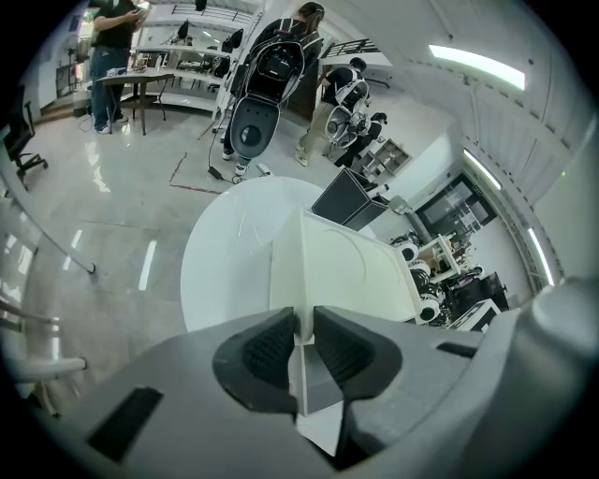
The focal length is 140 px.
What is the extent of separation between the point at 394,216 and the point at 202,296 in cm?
424.4

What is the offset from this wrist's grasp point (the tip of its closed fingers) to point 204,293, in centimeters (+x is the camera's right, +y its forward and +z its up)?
(-12.6, 3.9, -1.4)

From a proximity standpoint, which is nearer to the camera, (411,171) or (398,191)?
(411,171)

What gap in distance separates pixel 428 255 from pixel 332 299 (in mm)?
2387

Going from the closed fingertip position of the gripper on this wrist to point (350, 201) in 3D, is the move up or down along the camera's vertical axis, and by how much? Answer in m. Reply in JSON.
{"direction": "up", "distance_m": 0.120}

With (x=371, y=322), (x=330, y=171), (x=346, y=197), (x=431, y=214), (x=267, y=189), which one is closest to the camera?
(x=371, y=322)

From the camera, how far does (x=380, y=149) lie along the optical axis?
3.027 metres

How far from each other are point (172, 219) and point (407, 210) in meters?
5.379

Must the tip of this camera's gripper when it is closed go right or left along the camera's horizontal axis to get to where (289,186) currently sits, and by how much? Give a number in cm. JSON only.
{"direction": "left", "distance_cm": 3.5}

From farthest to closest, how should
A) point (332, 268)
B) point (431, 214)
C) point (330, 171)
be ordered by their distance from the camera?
point (431, 214), point (330, 171), point (332, 268)

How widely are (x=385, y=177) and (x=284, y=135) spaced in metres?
2.428

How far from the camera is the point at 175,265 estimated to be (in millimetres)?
652

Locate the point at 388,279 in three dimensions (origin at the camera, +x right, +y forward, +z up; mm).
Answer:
(133, 189, -61)

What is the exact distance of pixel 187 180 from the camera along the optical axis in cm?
93.0

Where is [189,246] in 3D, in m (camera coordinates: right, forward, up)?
(-0.154, 0.168, -0.011)

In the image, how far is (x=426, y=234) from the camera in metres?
4.105

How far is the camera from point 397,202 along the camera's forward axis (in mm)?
3421

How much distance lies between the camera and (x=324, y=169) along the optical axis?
2.363 meters

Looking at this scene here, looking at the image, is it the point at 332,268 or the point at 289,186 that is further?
the point at 289,186

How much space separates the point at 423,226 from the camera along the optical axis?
430.1 cm

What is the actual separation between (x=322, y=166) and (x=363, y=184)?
2.432 metres

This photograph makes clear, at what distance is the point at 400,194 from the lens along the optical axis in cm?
342.8

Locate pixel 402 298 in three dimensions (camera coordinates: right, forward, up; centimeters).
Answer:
(16.3, 18.6, -9.6)

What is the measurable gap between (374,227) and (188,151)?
2.860 meters

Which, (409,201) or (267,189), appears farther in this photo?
(409,201)

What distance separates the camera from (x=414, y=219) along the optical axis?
4.295 meters

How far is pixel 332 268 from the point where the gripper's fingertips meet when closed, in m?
0.051
